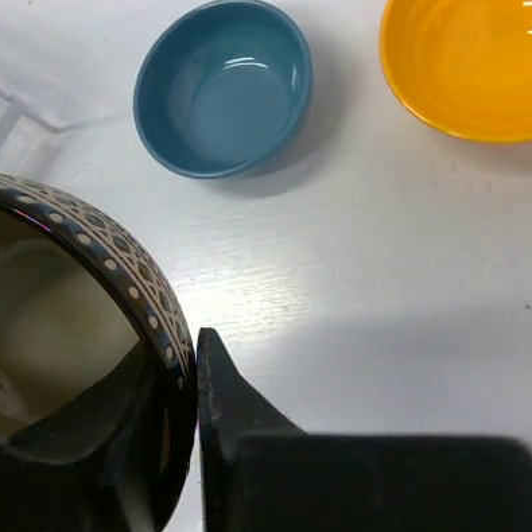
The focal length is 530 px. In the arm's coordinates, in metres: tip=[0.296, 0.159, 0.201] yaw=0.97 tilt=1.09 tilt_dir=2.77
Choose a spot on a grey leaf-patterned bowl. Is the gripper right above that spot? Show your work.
Grey leaf-patterned bowl: at (101, 245)
Where the gripper would land: (322, 354)
Gap right in the picture ≈ 0.004 m
Gap up in the picture ≈ 0.017 m
Picture right, in the arm's axes = (cos(yaw), sin(yaw)) = (cos(0.97), sin(0.97)) = (0.565, 0.825)
Picture up, in the arm's axes = (-sin(yaw), cos(yaw)) = (-0.825, 0.565)
Move = gap right * picture right + gap up * picture up = 0.004 * (0.565, 0.825) + 0.017 * (-0.825, 0.565) = (-0.012, 0.013) m
Target = tip + move = (0.296, 0.159) + (-0.012, 0.013) = (0.284, 0.172) m
Distance to move = sqrt((-0.012)^2 + 0.013^2) = 0.018 m
Lined up (within 0.02 m)? 0.018 < 0.02, so yes
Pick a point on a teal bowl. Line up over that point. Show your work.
Teal bowl: at (224, 84)
Where the gripper would land: (322, 354)
Gap right in the picture ≈ -0.057 m
Gap up in the picture ≈ 0.185 m
Picture right, in the arm's axes = (cos(yaw), sin(yaw)) = (cos(0.97), sin(0.97)) = (0.565, 0.825)
Picture up, in the arm's axes = (-sin(yaw), cos(yaw)) = (-0.825, 0.565)
Move = gap right * picture right + gap up * picture up = -0.057 * (0.565, 0.825) + 0.185 * (-0.825, 0.565) = (-0.185, 0.057) m
Target = tip + move = (0.296, 0.159) + (-0.185, 0.057) = (0.111, 0.216) m
Distance to move = sqrt((-0.185)^2 + 0.057^2) = 0.194 m
Lined up before the move (within 0.02 m)? 0.194 >= 0.02, so no
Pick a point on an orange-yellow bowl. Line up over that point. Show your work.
Orange-yellow bowl: at (500, 46)
Where the gripper would land: (322, 354)
Gap right in the picture ≈ 0.110 m
Gap up in the picture ≈ 0.169 m
Picture right, in the arm's axes = (cos(yaw), sin(yaw)) = (cos(0.97), sin(0.97)) = (0.565, 0.825)
Picture up, in the arm's axes = (-sin(yaw), cos(yaw)) = (-0.825, 0.565)
Move = gap right * picture right + gap up * picture up = 0.110 * (0.565, 0.825) + 0.169 * (-0.825, 0.565) = (-0.077, 0.186) m
Target = tip + move = (0.296, 0.159) + (-0.077, 0.186) = (0.219, 0.345) m
Distance to move = sqrt((-0.077)^2 + 0.186^2) = 0.201 m
Lined up before the move (within 0.02 m)? 0.201 >= 0.02, so no
